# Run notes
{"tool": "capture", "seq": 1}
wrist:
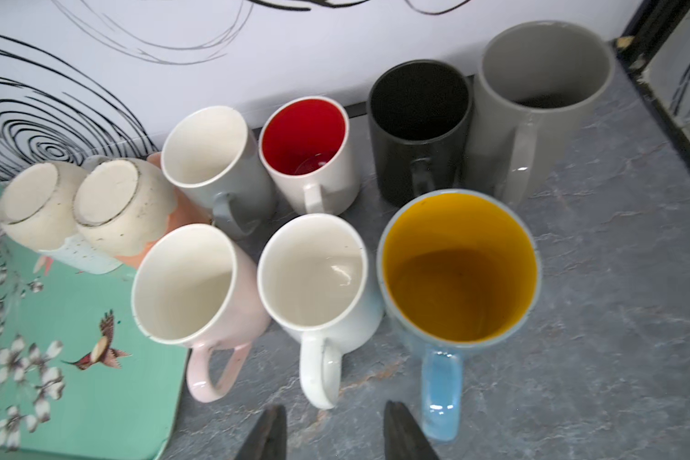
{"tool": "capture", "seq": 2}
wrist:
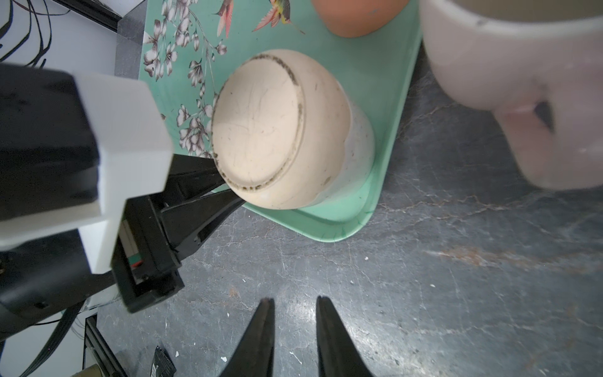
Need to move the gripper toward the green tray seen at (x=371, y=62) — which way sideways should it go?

right

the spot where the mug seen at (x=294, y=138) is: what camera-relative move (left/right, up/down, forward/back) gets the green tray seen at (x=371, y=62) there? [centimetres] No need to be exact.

6 to the left, then 7 down, then 7 back

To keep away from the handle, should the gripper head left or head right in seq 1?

left

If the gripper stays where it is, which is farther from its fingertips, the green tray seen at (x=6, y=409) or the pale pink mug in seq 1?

green tray

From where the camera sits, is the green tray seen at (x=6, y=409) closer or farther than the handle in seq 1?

farther

